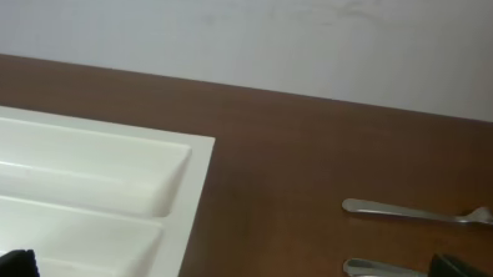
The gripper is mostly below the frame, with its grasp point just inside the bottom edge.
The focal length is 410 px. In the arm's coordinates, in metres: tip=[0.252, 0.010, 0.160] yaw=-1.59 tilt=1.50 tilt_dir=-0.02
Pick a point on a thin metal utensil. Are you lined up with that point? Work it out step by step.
Thin metal utensil: pixel (479, 217)
Where the gripper would land if lowered vertically: below the picture
Offset right in the picture ≈ 0.264 m
Offset up in the picture ≈ 0.242 m
Picture right, in the arm's axes = (cos(yaw), sin(yaw)) = (cos(-1.59), sin(-1.59)) = (-0.019, -1.000)
Picture up, in the arm's axes = (-sin(yaw), cos(yaw)) = (1.000, -0.019)
Move = offset right · picture right + offset up · picture up = 0.264 · (-0.019, -1.000) + 0.242 · (1.000, -0.019) = (0.237, -0.269) m
Target = tip + move = (0.252, 0.010) + (0.237, -0.269) = (0.489, -0.259) m
Length of the move = √(0.237² + (-0.269)²) = 0.359 m
Lined up (within 0.02 m)? 0.359 ≥ 0.02, so no
